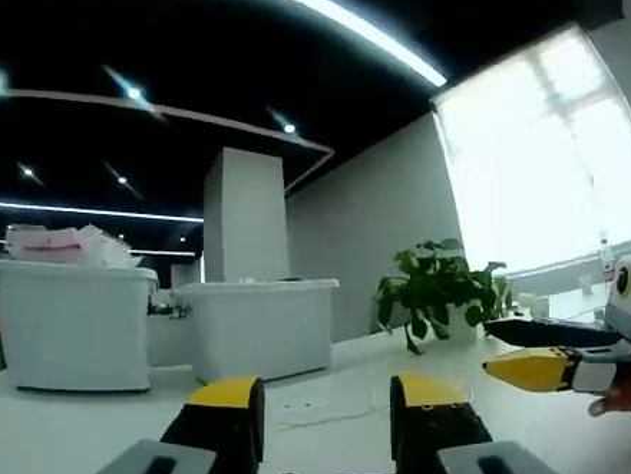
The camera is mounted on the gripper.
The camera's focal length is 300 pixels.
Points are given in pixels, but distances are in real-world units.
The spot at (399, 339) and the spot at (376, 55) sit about 2.39 m from each other.
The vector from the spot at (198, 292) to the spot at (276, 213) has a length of 2.68 m.
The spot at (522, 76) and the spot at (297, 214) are 3.49 m apart.
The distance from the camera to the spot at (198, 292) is 0.61 m.
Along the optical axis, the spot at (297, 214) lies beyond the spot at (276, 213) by 1.25 m.
